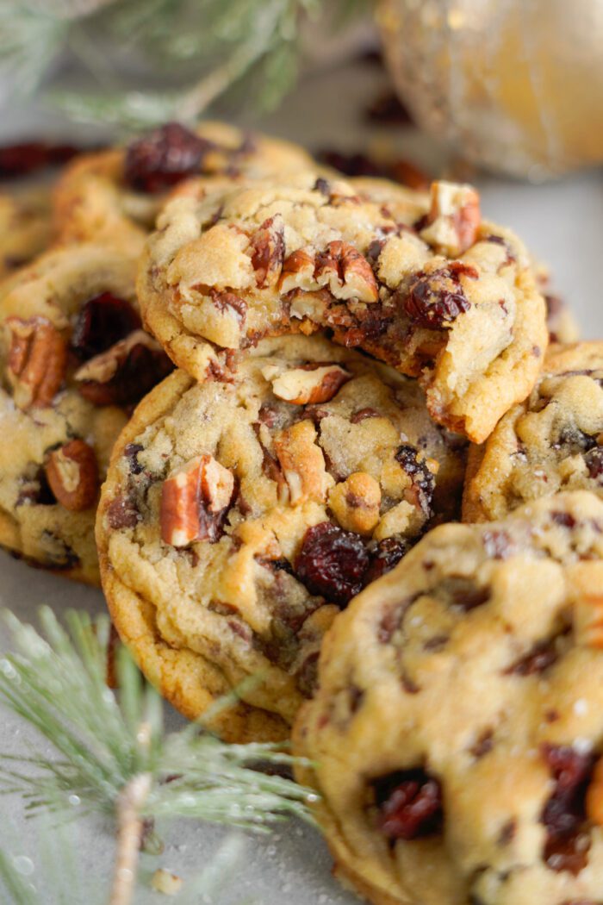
**how much farther is the chopped pecan piece at pixel <124, 371> compared to the dried cranberry at pixel <566, 808>
[1] 2.9 cm [2] 29.2 cm [3] 6.3 cm [4] 13.6 cm**
3

**Estimate how far from the lens the golden brown cookie at pixel <351, 285> is.
[1] 26.2 cm [2] 12.4 cm**
1

**Point <232, 447> farther than point <400, 701> by?
[1] 2.0 cm [2] 4.0 cm**
2

**Along the viewing direction, how far away is point <555, 610>?
[1] 130.8 cm [2] 73.3 cm [3] 41.1 cm [4] 23.0 cm**
4

**Point <450, 280> — depth?
[1] 14.3 cm [2] 26.3 cm**
2

